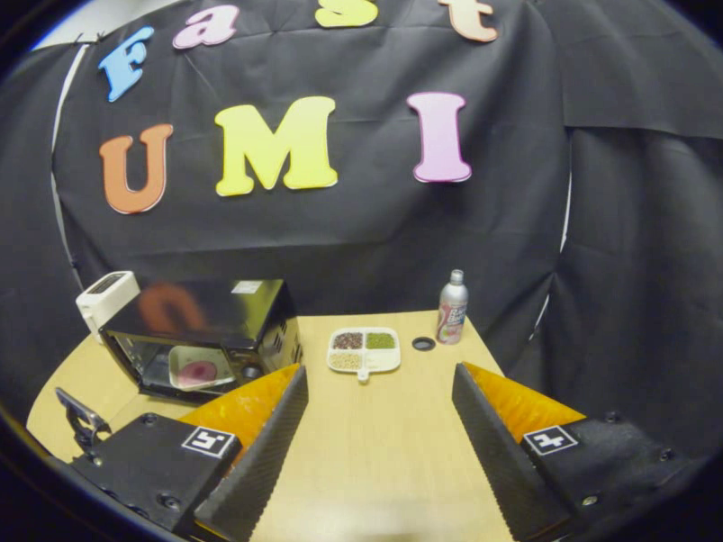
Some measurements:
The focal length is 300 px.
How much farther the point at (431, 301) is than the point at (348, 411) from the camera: 15.4 inches.
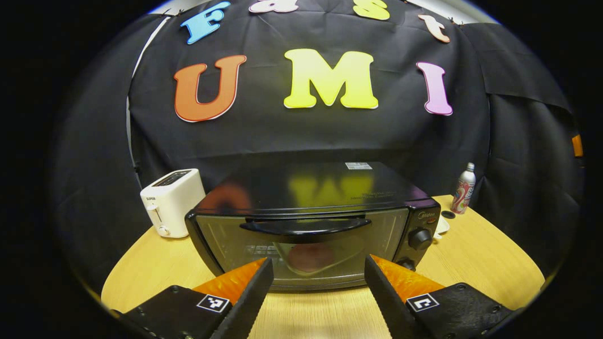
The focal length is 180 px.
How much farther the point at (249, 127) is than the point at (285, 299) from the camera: 13.2 inches.
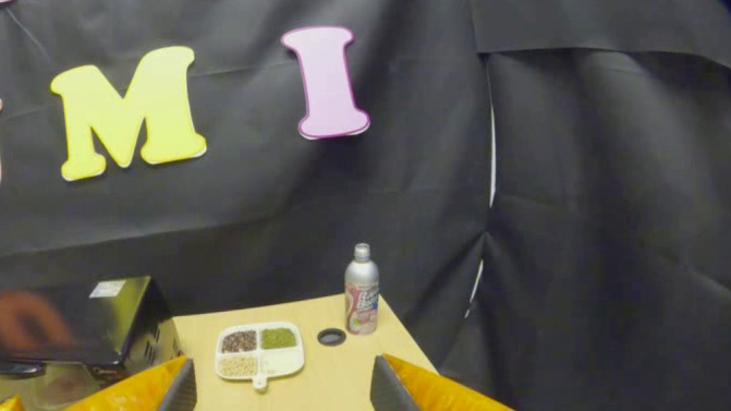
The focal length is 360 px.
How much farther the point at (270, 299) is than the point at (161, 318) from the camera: 13.2 inches.
